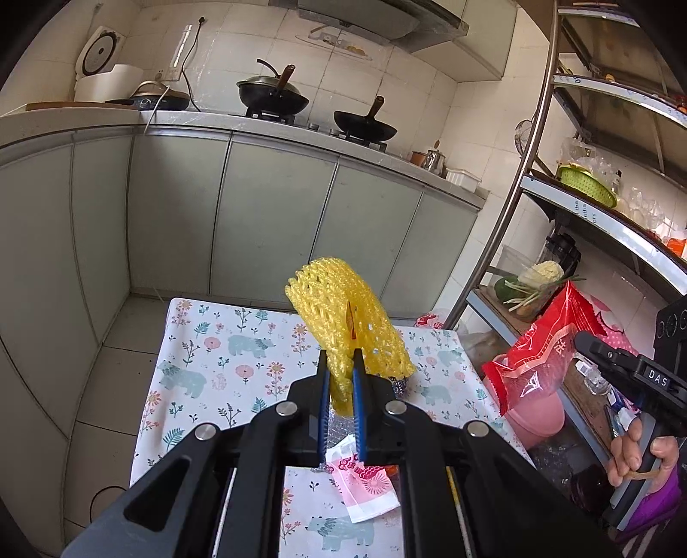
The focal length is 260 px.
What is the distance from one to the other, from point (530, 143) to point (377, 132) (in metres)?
0.69

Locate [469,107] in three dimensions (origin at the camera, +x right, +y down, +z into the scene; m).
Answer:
(0.777, -1.126, 1.189)

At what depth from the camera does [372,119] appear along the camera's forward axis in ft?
3.09

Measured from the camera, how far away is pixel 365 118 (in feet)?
3.10

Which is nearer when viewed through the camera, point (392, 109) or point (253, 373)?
point (253, 373)

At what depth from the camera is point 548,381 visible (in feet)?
0.55

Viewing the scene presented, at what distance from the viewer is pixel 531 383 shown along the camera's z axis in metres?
0.17

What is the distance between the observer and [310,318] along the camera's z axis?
119mm

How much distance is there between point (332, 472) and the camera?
0.21 meters

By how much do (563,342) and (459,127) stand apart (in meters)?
1.63

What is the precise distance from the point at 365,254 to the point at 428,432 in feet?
3.58

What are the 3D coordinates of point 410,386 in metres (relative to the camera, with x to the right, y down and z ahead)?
(0.102, 0.141, 0.368)

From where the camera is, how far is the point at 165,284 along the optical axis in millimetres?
924

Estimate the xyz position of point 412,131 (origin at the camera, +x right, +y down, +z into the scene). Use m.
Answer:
(0.438, -0.998, 1.387)

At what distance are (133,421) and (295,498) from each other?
674 millimetres

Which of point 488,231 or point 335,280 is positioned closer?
point 335,280

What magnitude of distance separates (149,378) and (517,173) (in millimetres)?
1291

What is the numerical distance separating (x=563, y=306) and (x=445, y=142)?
1.64 m

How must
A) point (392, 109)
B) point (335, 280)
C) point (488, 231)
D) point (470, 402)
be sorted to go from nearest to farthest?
point (335, 280) < point (470, 402) < point (488, 231) < point (392, 109)

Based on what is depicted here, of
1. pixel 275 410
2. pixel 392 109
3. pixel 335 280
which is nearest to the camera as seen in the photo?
pixel 275 410

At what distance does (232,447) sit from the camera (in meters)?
0.06

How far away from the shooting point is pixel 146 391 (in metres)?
0.62

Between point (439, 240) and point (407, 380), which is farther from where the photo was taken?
point (439, 240)
